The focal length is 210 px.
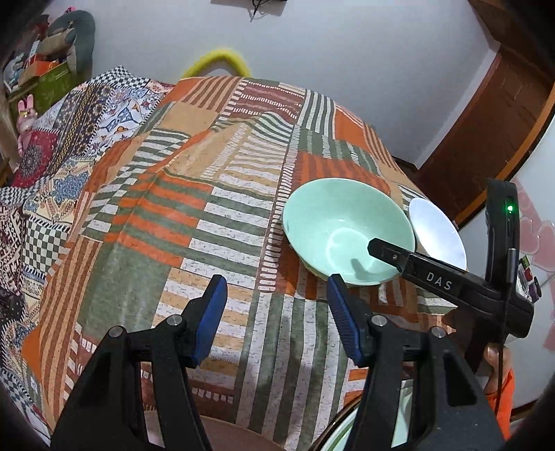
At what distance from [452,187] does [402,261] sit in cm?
206.9

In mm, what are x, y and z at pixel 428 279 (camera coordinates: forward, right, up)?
(118, 105, -38)

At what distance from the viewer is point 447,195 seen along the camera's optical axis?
1548 millimetres

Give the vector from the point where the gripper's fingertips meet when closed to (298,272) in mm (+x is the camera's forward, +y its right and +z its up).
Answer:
(88, 21, -16)

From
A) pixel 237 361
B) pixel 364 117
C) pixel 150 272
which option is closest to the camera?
pixel 237 361

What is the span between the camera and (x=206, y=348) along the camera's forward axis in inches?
2.87

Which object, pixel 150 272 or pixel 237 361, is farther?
pixel 150 272

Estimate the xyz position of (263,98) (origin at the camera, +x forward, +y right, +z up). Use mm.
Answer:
(510, -41, 344)

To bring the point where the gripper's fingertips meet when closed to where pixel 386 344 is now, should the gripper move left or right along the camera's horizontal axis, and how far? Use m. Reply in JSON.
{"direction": "right", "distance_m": 0.040}

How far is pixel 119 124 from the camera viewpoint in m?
0.40

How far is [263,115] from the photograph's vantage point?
1.370ft

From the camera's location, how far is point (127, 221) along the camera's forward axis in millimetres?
188

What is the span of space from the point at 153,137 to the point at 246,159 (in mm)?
222

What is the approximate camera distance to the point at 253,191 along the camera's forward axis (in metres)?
0.26

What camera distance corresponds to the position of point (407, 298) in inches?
8.47

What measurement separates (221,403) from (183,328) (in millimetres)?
122

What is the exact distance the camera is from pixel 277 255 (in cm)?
22.5

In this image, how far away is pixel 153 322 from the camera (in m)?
0.15

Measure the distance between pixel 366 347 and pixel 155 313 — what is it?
17.3 centimetres

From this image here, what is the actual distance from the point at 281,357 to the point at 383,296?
128mm

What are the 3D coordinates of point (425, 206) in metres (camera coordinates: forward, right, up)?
(0.293, 0.244, 0.030)

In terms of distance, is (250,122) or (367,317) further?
(250,122)

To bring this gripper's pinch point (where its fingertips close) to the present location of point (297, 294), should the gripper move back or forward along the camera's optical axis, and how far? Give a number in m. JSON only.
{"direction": "forward", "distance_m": 0.073}

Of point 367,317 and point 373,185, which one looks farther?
point 373,185

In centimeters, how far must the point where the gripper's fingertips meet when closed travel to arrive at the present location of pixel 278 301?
7.4

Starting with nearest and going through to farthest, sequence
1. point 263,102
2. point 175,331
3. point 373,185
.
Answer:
point 175,331 < point 373,185 < point 263,102

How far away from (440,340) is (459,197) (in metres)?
2.10
